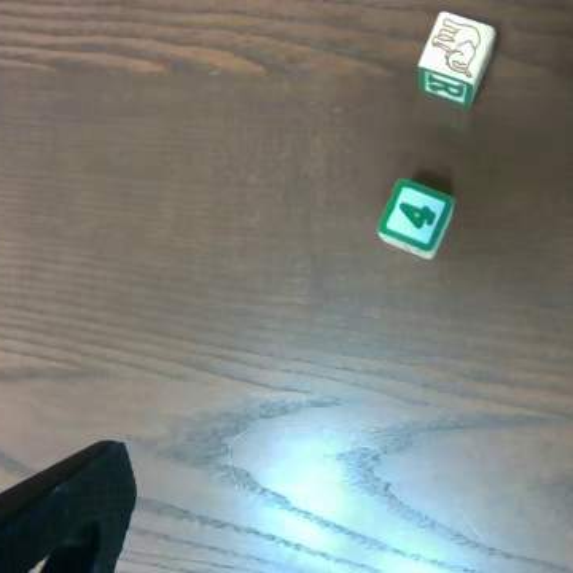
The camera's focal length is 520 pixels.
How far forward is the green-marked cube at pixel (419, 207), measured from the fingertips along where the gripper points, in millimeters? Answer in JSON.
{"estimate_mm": 172}
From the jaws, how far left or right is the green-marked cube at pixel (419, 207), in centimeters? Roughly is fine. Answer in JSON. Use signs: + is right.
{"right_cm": 3}
